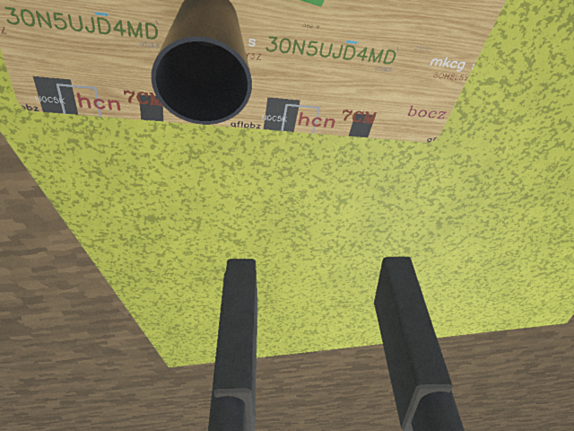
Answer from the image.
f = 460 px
real distance the surface at x=267, y=23 to the cup located at x=203, y=66 = 0.066m
straight-line distance the surface at x=30, y=340 to the surface at x=142, y=13 = 2.240m
the cup located at x=203, y=66 depth (from camera) = 0.372m
